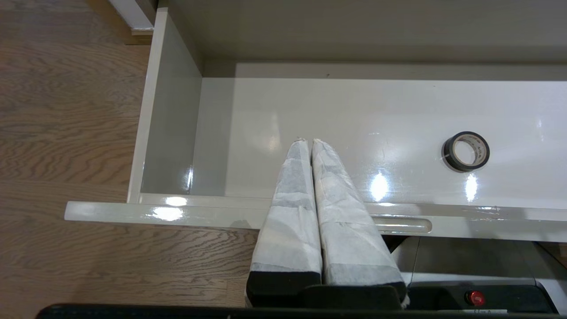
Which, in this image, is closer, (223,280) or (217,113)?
(217,113)

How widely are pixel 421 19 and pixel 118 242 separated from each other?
35.81 inches

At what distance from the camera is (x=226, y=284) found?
30.67 inches

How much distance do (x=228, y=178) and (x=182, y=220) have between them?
0.698 ft

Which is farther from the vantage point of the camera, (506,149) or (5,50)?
(5,50)

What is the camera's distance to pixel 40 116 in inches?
37.87

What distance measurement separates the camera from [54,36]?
104.4 centimetres

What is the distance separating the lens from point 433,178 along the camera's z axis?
45.1cm

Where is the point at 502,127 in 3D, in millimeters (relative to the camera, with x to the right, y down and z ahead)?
(353, -56, 462)

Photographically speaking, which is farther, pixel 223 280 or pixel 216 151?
pixel 223 280

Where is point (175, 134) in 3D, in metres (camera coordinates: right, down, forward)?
(-0.152, -0.038, 0.399)

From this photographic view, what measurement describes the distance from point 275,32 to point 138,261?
0.731 meters

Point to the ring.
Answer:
[465,150]

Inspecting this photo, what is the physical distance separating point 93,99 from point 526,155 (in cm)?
117.0

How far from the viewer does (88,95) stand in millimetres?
971

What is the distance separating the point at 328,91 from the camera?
1.621ft

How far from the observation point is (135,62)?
99.7cm

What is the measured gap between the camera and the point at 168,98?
1.233ft
